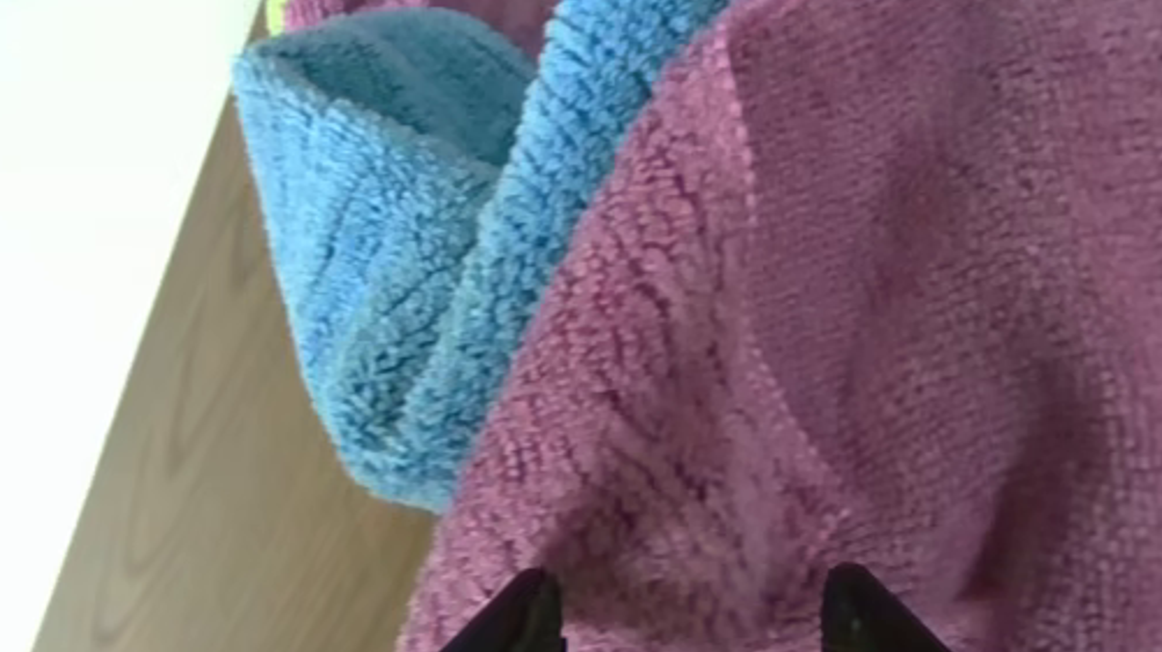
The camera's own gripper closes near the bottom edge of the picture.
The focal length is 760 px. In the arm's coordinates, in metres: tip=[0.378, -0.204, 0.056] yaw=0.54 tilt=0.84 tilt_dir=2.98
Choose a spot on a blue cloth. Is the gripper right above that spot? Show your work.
Blue cloth: at (423, 207)
Going straight down, the gripper lands at: (699, 616)
Offset right in the image ≈ -0.047 m
Offset up in the image ≈ 0.058 m
Image right, in the arm's axes = (cos(yaw), sin(yaw)) = (cos(0.54), sin(0.54)) = (0.858, 0.514)
Image up, in the arm's axes = (-sin(yaw), cos(yaw)) = (-0.514, 0.858)
Move = offset right × image right + offset up × image up = -0.047 × (0.858, 0.514) + 0.058 × (-0.514, 0.858) = (-0.070, 0.026) m
Target = tip + move = (0.378, -0.204) + (-0.070, 0.026) = (0.308, -0.178) m
Length of the move = √((-0.070)² + 0.026²) = 0.075 m
Lined up (within 0.02 m)? 0.075 ≥ 0.02, so no
